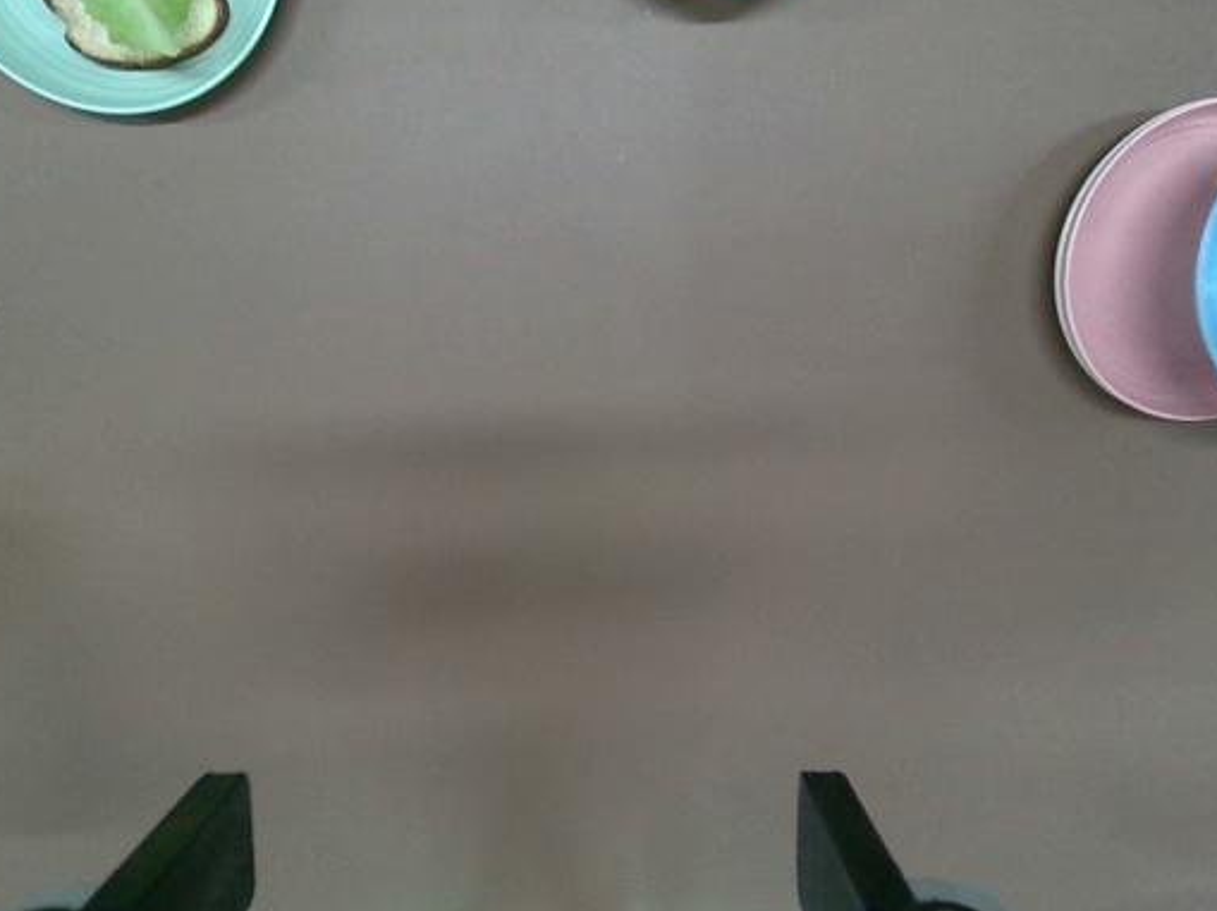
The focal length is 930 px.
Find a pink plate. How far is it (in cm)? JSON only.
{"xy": [1134, 228], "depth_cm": 58.1}
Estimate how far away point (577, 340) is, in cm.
59.1
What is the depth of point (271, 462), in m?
0.60
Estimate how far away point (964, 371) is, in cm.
60.7
